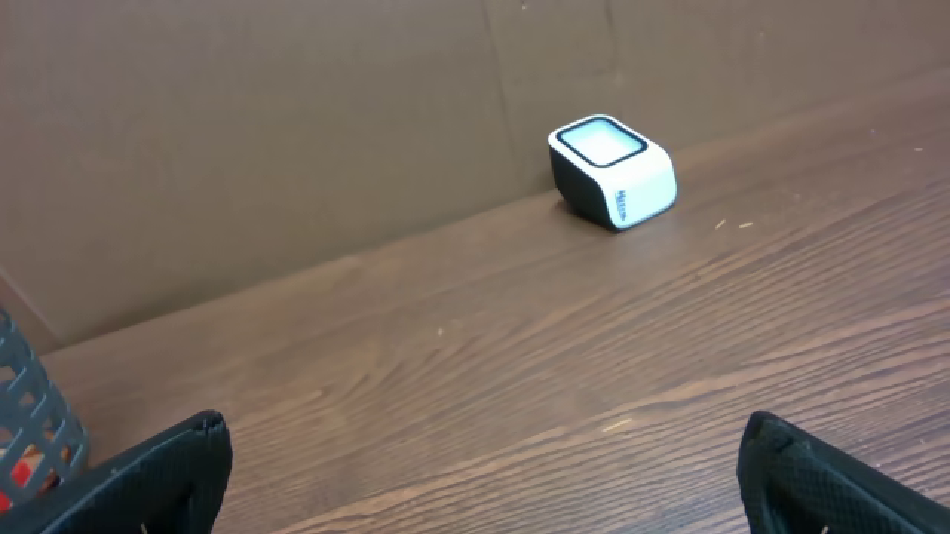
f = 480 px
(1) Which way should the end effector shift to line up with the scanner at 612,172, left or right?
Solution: Right
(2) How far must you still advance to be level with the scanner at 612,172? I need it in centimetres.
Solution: Around 40.8 centimetres
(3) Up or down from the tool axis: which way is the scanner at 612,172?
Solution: Down
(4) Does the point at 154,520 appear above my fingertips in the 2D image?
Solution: No
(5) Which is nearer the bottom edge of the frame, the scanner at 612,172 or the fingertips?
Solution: The fingertips
